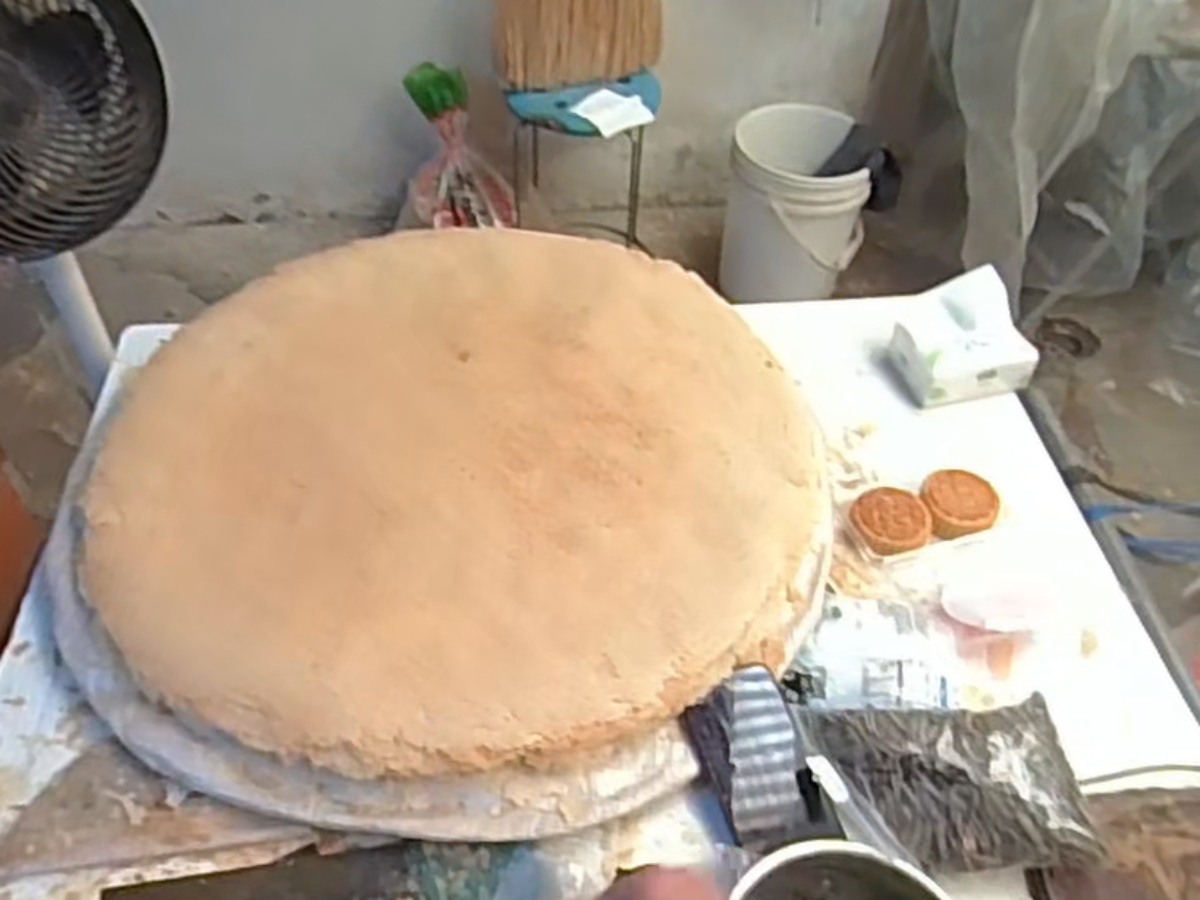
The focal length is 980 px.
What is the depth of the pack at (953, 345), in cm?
100.8
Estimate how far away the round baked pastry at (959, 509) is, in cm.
88.9
